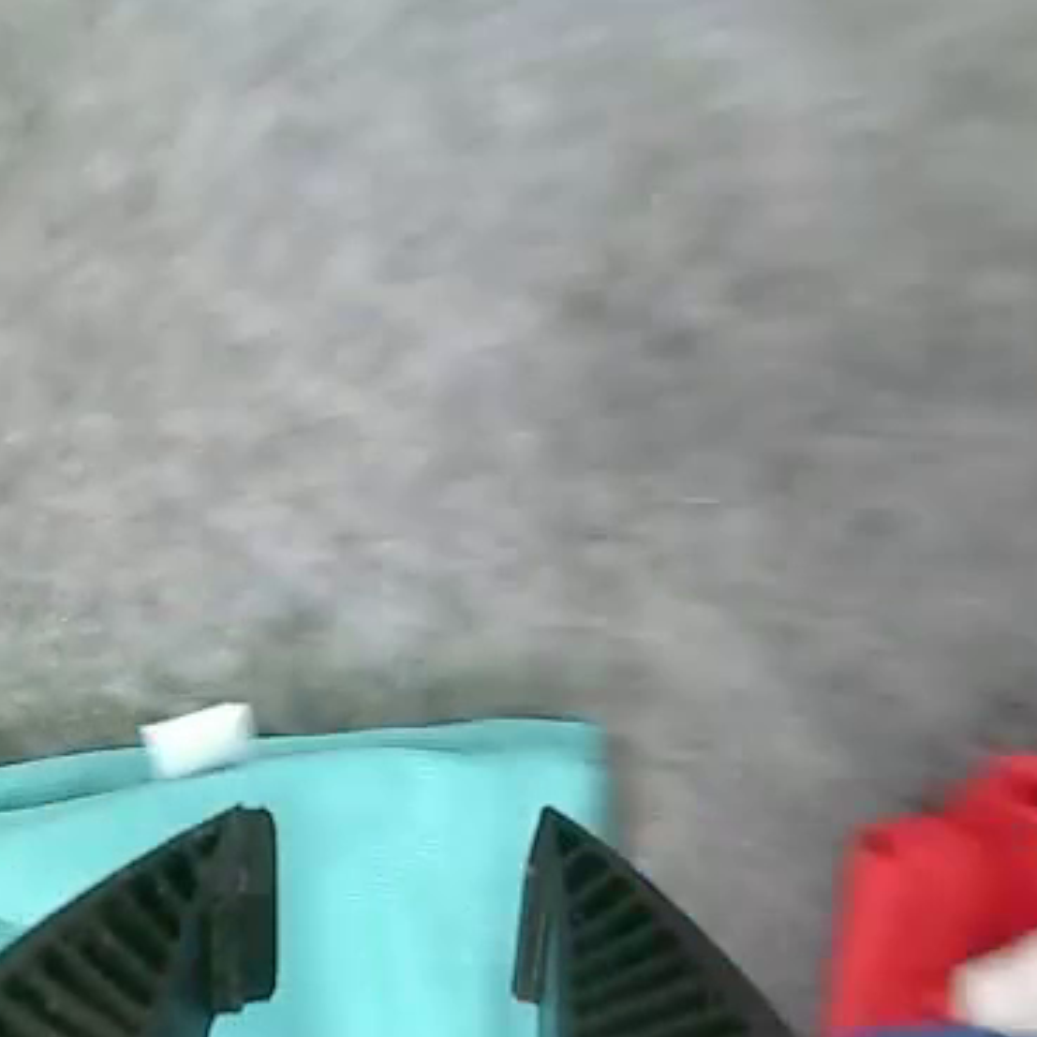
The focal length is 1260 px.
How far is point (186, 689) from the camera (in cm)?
20.9
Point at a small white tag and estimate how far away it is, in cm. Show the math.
Position in the image: (195, 737)
Endpoints: (151, 755), (253, 725)
Size in the image = √((253 - 151)² + (755 - 725)²) = 106 px
Real size ≈ 1.8 cm
Depth = focal length · real size / size in the image = 1260 · 1.8 / 106 = 21.4 cm
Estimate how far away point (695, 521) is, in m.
0.204
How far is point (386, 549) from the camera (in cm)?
20.4
